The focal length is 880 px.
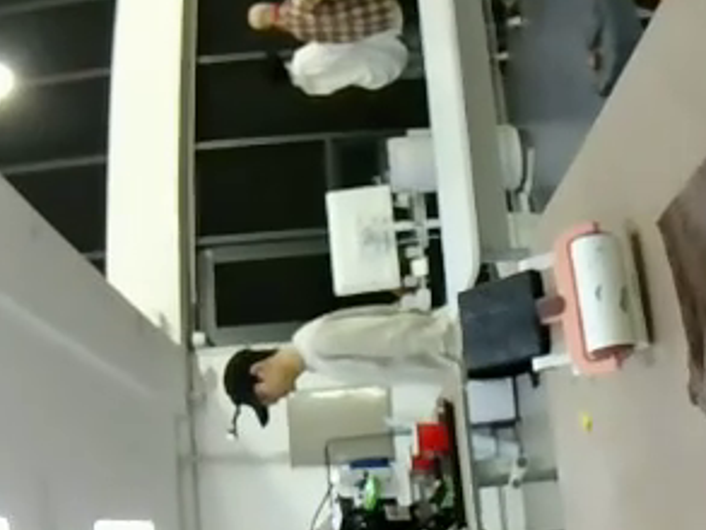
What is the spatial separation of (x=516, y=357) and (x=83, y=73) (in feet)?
19.962

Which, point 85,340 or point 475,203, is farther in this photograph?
point 85,340

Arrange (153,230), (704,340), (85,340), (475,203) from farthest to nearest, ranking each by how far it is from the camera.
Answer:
(153,230) > (85,340) > (475,203) > (704,340)

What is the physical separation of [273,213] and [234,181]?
39.4cm

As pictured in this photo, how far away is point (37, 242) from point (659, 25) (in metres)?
3.764

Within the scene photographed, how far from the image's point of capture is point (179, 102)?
6378 millimetres

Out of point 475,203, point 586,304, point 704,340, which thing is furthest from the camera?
point 475,203

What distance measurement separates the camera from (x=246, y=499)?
591.8 cm

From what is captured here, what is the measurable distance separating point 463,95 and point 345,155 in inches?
188.30

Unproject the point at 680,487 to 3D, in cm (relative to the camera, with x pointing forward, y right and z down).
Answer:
(66.3, 26.4, 18.1)

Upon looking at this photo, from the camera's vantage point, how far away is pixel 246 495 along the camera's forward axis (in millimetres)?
5939

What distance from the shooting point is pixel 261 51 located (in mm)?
6765

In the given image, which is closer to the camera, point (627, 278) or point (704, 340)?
point (704, 340)

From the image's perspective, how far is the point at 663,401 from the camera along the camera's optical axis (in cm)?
70.4

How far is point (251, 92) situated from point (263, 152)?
1.626 ft

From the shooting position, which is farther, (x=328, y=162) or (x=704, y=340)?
(x=328, y=162)

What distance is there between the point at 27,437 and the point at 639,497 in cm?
326.4

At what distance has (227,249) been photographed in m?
6.767

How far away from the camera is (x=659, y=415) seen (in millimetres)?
716

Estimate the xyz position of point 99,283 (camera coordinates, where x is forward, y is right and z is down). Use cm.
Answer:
(487.4, -144.3, 9.0)

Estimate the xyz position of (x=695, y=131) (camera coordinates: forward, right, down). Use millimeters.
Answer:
(594, 243, -99)

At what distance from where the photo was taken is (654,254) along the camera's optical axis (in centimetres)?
71.0

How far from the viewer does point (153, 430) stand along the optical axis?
5.450 metres
